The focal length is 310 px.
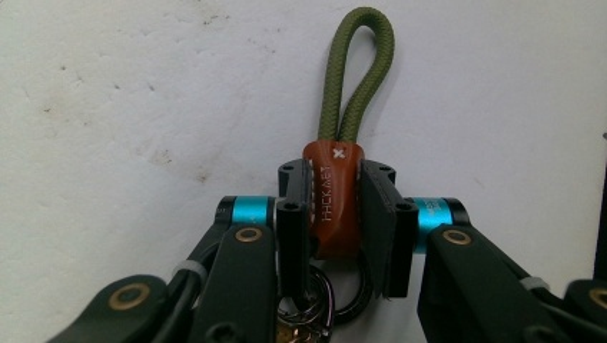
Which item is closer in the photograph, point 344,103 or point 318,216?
point 318,216

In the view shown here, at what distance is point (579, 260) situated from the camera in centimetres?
11.0

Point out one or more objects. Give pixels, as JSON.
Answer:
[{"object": "metal key rings", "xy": [337, 296]}]

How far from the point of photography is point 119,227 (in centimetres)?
11.0

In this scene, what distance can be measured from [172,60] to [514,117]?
0.474ft

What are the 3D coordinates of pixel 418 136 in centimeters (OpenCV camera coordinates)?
(4.6, -1.4, 12.3)

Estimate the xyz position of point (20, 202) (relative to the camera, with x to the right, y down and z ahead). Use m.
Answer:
(-0.103, 0.011, 0.112)

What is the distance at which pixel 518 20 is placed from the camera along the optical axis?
0.14 meters

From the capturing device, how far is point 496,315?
50 mm

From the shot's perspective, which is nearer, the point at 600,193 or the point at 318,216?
the point at 318,216

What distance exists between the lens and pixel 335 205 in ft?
0.29

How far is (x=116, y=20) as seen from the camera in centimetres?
13.8

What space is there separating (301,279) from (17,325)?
0.319 feet

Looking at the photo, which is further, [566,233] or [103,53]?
[103,53]

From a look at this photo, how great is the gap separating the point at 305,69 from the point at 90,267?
0.359 feet

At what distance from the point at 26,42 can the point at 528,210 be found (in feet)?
0.71

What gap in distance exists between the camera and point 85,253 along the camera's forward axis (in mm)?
107

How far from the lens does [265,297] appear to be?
0.05 meters
